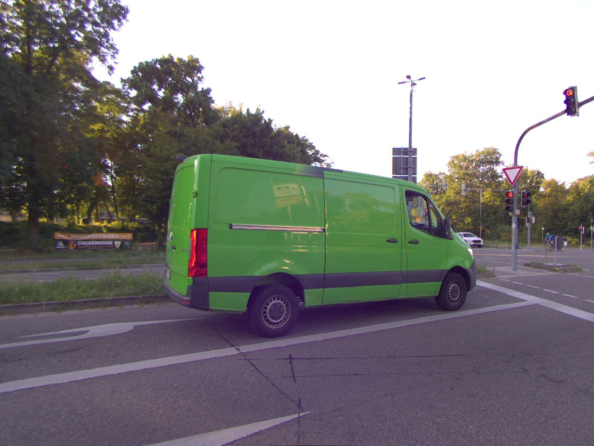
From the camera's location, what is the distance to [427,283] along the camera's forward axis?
636 centimetres

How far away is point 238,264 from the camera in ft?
15.5

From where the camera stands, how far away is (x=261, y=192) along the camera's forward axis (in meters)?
4.92

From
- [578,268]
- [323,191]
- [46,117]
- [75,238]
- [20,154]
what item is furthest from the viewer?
[75,238]

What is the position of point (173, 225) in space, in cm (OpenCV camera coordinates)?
(-163, 3, 492)

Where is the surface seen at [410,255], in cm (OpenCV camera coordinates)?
(194, 53, 615)

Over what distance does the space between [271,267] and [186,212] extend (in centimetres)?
127

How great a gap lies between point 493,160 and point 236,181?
82.3 m

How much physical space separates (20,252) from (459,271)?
818 inches

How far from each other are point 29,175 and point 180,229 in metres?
19.4

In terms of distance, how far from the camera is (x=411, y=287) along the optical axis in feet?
20.3

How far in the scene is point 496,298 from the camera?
24.9ft

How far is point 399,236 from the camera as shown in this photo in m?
6.07

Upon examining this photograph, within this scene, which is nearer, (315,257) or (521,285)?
(315,257)

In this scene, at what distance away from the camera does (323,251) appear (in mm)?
5304

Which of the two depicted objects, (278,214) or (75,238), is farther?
(75,238)

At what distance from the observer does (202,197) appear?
14.9 ft

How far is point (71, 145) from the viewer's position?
21.4 m

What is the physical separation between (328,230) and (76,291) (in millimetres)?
4739

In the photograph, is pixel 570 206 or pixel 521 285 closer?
pixel 521 285

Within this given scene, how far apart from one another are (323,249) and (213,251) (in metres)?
1.60

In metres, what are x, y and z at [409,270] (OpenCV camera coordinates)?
(1.92, 0.77, 6.14)

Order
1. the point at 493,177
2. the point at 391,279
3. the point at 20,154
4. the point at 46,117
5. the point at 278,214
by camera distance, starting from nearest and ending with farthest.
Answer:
the point at 278,214 < the point at 391,279 < the point at 46,117 < the point at 20,154 < the point at 493,177
